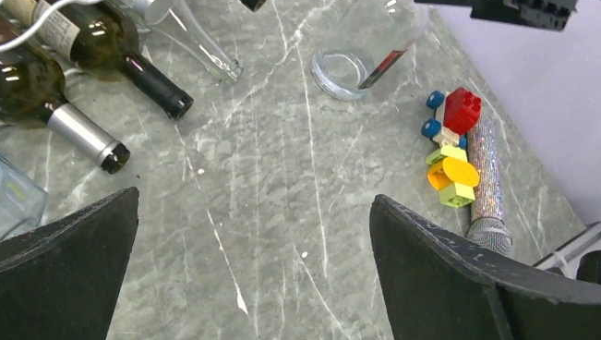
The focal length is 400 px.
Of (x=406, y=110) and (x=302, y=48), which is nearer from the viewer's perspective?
(x=302, y=48)

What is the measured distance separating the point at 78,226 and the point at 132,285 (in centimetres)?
27.7

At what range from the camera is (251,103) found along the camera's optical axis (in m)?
0.49

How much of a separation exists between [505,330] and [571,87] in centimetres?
76.7

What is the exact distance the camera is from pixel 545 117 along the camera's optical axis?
2.423 ft

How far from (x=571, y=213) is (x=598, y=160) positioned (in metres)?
0.10

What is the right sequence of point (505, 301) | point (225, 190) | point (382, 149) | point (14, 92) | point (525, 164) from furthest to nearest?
1. point (525, 164)
2. point (382, 149)
3. point (225, 190)
4. point (14, 92)
5. point (505, 301)

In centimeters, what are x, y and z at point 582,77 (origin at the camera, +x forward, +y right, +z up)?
(67.9, 46.0, 15.3)

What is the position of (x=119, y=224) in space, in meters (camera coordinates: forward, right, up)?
(0.125, -0.059, -0.018)

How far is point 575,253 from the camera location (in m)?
0.64

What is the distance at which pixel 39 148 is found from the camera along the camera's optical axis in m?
0.36

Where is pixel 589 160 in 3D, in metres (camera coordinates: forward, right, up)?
(0.703, 0.483, 0.017)

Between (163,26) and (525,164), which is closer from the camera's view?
(163,26)

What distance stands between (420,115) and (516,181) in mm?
194

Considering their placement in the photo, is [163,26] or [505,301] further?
[163,26]

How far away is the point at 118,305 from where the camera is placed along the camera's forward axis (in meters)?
0.33

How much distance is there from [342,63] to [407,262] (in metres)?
0.45

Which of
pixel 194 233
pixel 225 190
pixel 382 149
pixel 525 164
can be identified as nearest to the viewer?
pixel 194 233

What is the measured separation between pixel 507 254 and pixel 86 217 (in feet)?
1.74

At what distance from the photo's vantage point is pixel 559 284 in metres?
0.08

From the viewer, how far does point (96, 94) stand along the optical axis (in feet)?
1.33

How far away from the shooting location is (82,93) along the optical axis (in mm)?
398

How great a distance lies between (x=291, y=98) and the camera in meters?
0.53
